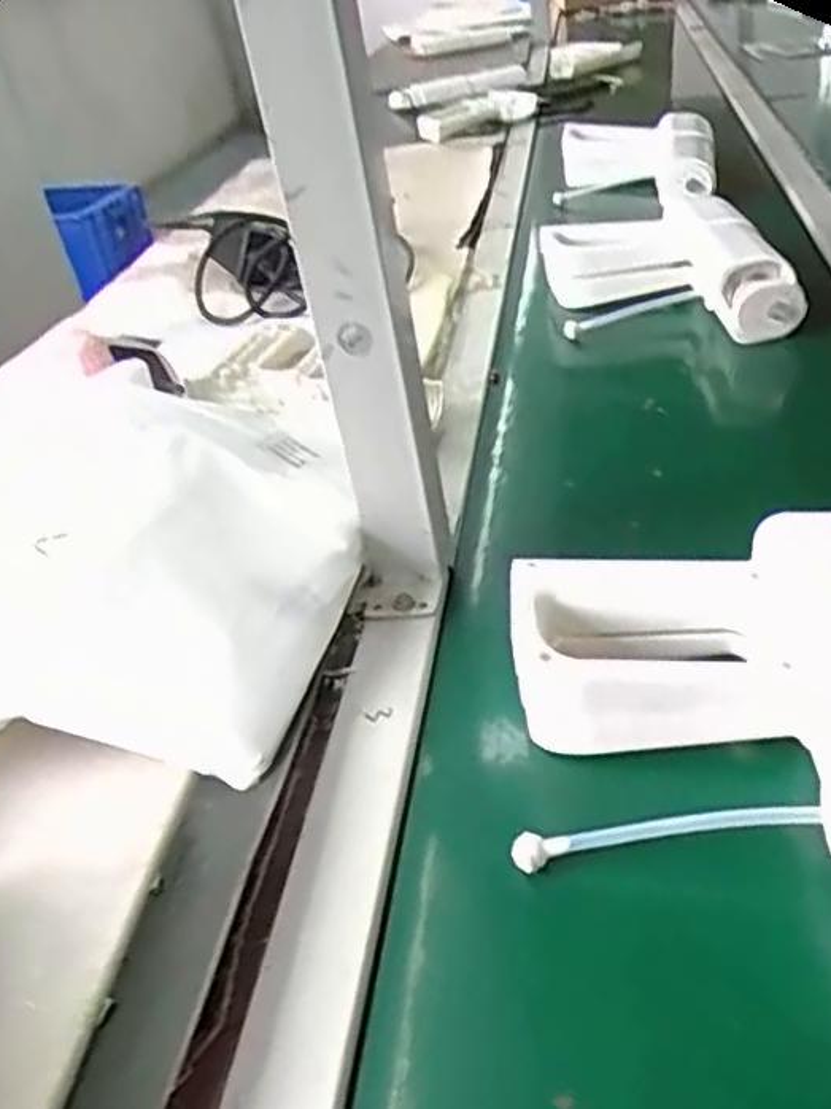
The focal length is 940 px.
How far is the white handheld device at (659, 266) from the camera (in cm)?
78.0
